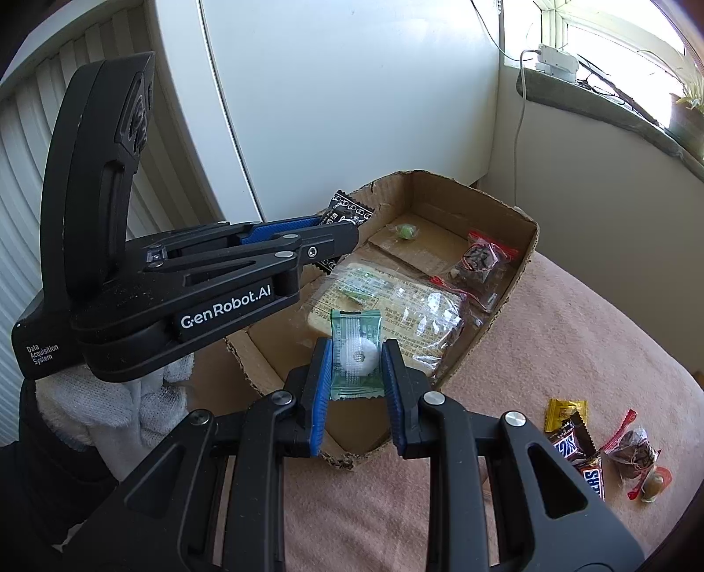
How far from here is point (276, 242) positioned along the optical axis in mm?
112

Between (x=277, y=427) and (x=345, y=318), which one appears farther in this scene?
(x=345, y=318)

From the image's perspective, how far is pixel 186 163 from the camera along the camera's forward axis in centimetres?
27.7

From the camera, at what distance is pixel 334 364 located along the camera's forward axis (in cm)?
11.8

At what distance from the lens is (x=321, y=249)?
0.131 meters

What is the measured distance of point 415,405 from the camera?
76mm

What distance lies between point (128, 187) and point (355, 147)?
29.4 centimetres

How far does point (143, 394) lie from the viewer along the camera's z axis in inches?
3.55

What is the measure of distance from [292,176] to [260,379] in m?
0.222

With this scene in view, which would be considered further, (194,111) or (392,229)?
(392,229)

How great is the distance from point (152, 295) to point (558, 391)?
0.265 meters

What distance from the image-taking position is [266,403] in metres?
0.075

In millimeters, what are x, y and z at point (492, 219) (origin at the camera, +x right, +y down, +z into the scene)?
(143, -59, 248)

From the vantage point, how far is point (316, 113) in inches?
10.20

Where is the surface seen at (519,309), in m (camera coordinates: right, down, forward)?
(0.158, 0.030, 0.222)

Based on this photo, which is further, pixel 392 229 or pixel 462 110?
pixel 462 110

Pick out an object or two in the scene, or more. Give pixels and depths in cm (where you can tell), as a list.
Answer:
- printed label (397,308): 18.6 cm
- small round brown sweet (654,484)
- pink cloth-covered tabletop (550,329): 20.0 cm
- small green candy (405,231): 28.2 cm
- packet (348,213): 16.6 cm
- yellow wrapper (565,412): 14.1 cm

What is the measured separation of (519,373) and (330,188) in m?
0.297
